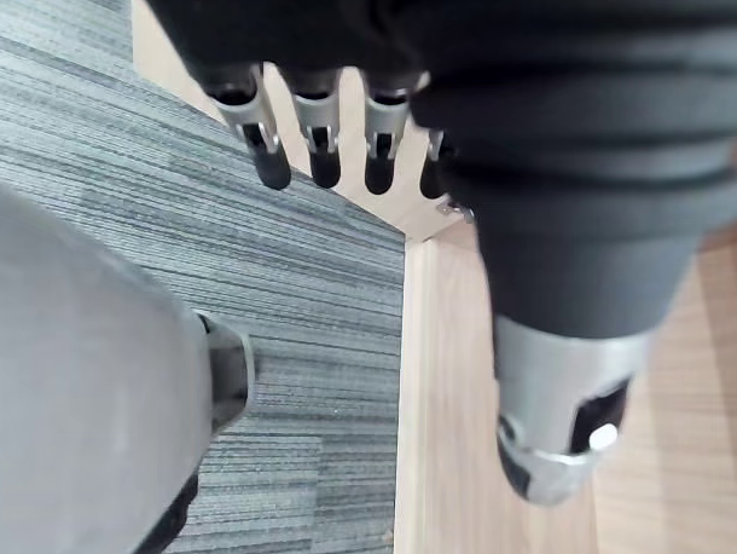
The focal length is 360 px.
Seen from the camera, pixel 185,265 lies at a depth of 44 cm.
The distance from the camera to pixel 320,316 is 51 cm.
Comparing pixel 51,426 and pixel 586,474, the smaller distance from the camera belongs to pixel 586,474.
